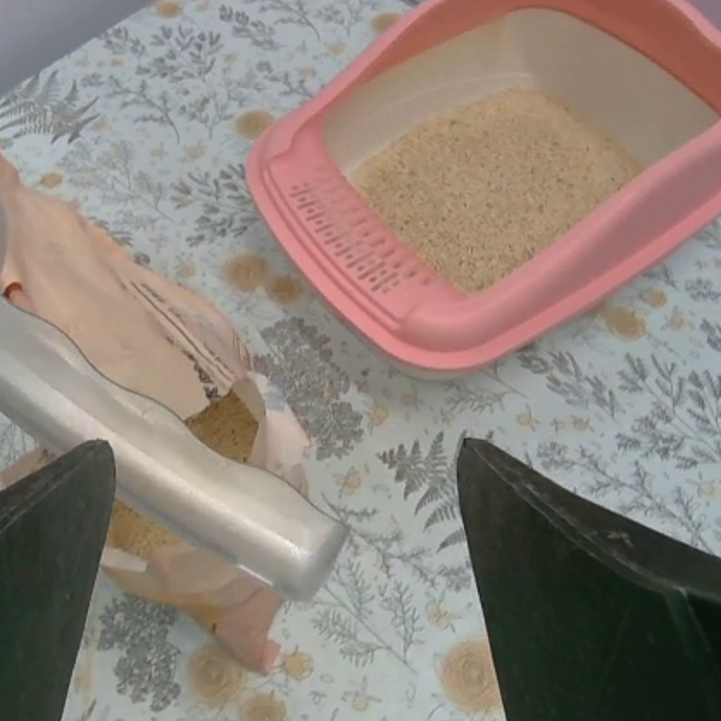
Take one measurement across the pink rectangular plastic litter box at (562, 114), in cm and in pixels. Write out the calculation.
Real span ≈ 34.6 cm
Opposite edges: (325, 297), (695, 12)
Span in the image = √((695 - 325)² + (297 - 12)²) = 467 px
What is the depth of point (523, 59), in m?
0.651
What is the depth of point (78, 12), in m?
0.781
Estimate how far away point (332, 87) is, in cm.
54.4
